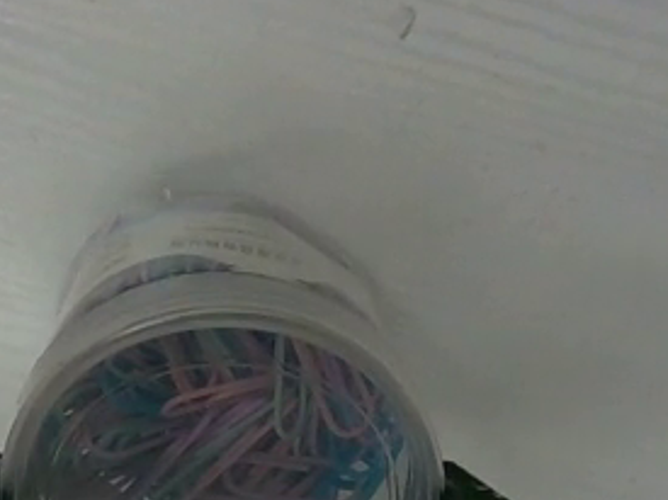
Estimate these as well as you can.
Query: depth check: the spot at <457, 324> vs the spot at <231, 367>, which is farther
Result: the spot at <457, 324>
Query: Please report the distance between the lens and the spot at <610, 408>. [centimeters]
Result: about 19.2cm
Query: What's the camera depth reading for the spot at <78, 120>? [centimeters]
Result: about 16.1cm
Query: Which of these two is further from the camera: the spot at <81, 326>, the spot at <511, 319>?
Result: the spot at <511, 319>
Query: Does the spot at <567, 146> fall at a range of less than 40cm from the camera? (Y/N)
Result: Y
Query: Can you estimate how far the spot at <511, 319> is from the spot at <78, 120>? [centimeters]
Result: about 8.7cm
